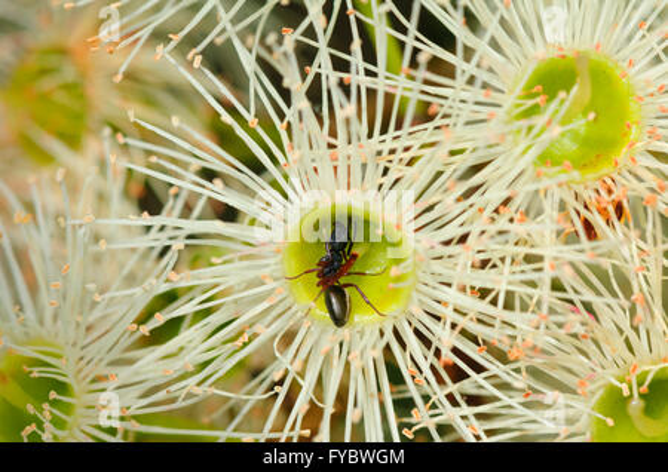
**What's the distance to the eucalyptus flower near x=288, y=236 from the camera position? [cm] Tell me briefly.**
The camera sees the eucalyptus flower near x=288, y=236 at a depth of 8.0 cm.

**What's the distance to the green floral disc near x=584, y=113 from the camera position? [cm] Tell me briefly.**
The camera sees the green floral disc near x=584, y=113 at a depth of 7.7 cm.

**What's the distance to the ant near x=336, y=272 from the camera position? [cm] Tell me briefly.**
The camera sees the ant near x=336, y=272 at a depth of 7.8 cm.

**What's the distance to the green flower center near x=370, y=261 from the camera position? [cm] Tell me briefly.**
The camera sees the green flower center near x=370, y=261 at a depth of 8.0 cm.

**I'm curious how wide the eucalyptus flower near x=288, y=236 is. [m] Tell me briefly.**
The true width of the eucalyptus flower near x=288, y=236 is 0.030 m.

